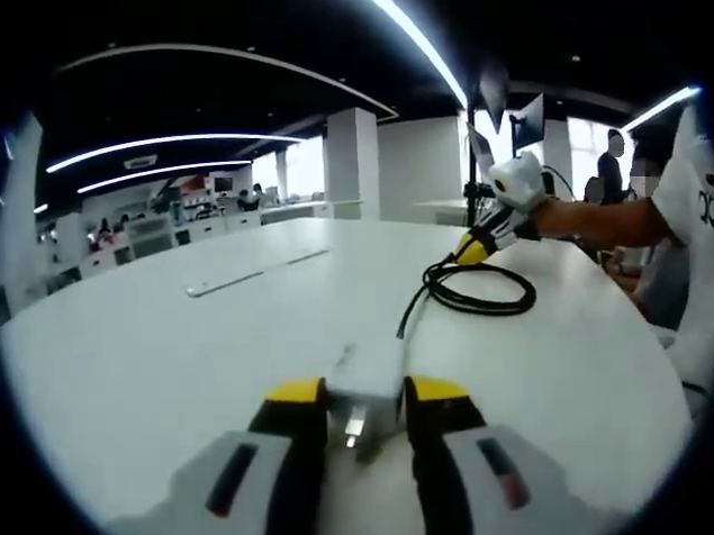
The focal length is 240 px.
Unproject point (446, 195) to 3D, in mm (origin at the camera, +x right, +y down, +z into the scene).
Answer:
(1890, -1532, 4572)

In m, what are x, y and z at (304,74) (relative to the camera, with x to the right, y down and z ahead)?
(-0.813, -2.891, 2.608)

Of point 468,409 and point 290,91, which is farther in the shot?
point 290,91

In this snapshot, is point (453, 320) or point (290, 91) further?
point (290, 91)

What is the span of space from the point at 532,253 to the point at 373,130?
191.97 inches

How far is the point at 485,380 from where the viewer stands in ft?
0.431

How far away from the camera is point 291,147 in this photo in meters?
5.800

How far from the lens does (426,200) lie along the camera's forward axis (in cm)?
488.1

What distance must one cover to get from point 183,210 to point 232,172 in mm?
2089

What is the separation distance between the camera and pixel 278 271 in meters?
0.379

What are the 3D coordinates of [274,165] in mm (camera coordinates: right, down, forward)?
(-2322, -2859, 5948)

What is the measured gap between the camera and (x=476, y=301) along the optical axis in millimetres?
221

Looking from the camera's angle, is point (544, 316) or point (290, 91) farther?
point (290, 91)

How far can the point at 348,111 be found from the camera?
156.15 inches

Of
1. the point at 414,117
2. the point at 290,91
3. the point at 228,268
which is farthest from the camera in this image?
the point at 414,117

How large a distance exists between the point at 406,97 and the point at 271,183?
4.256 metres

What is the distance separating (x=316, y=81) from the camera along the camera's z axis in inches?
113.99

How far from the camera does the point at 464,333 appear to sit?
189 millimetres

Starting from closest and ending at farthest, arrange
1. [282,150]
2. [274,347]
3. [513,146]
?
[274,347] → [513,146] → [282,150]

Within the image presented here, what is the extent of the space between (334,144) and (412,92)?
1.900 metres

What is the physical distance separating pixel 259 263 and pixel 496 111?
1.087 m

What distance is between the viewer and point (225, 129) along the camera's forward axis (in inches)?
156.71

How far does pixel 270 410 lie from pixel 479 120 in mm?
5194
